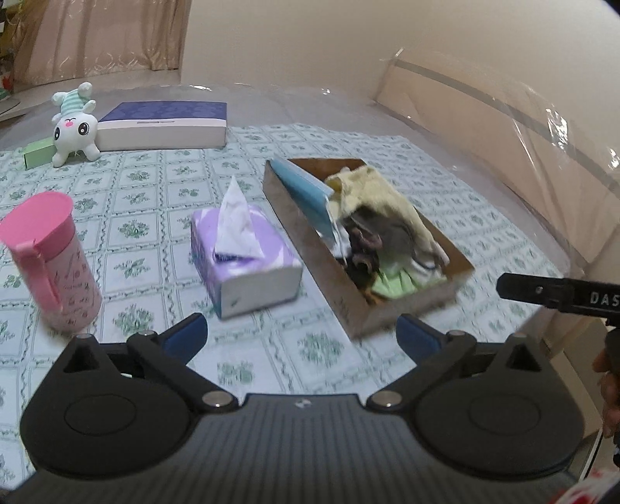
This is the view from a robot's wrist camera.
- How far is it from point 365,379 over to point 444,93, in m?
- approx. 1.524 metres
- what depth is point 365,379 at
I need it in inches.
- approx. 11.4 inches
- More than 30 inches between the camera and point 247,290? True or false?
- false
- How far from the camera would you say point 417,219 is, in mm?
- approx. 408 millimetres
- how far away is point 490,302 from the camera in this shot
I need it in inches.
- approx. 17.1 inches
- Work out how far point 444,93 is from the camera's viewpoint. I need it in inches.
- approx. 49.3 inches
